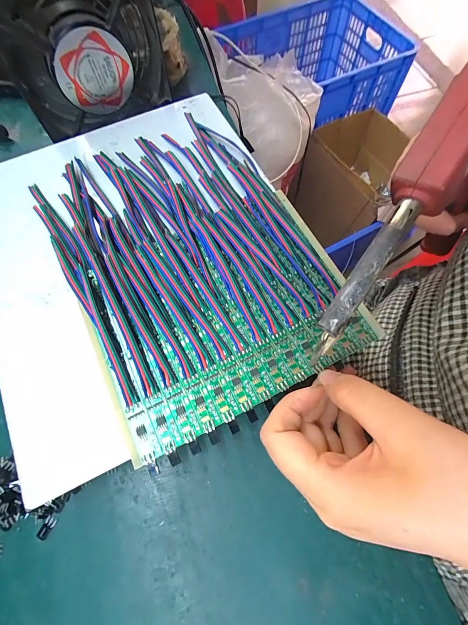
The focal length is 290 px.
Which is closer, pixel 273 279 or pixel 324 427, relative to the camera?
pixel 324 427

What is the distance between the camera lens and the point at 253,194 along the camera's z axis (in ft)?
0.710

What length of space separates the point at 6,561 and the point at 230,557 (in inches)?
5.20

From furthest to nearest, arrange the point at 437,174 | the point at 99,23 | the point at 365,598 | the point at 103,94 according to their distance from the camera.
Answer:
the point at 103,94 → the point at 99,23 → the point at 365,598 → the point at 437,174

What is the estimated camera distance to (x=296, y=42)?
1158 mm

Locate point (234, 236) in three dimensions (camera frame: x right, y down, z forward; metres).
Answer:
(0.000, -0.053, 0.206)

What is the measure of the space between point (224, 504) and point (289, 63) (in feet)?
2.623

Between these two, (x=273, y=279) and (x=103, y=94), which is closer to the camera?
(x=273, y=279)

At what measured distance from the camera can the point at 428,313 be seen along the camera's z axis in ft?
0.850

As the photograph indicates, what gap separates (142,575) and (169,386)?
0.110m

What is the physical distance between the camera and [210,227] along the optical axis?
0.206m

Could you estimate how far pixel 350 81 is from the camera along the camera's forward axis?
2.953 feet

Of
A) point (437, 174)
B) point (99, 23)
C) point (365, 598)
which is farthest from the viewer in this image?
point (99, 23)

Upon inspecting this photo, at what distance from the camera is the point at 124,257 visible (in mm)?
201

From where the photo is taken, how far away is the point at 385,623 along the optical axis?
0.525 ft

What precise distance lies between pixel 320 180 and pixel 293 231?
826 millimetres

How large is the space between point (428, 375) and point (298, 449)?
15.2cm

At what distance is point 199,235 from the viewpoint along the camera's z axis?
0.207m

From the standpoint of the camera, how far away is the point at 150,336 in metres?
0.186

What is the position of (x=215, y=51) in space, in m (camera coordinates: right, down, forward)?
(-0.030, -0.427, 0.483)

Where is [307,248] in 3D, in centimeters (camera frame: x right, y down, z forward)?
(5.2, -4.5, 20.9)

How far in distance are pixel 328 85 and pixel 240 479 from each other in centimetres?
106.2

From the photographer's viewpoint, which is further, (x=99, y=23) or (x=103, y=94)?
(x=103, y=94)
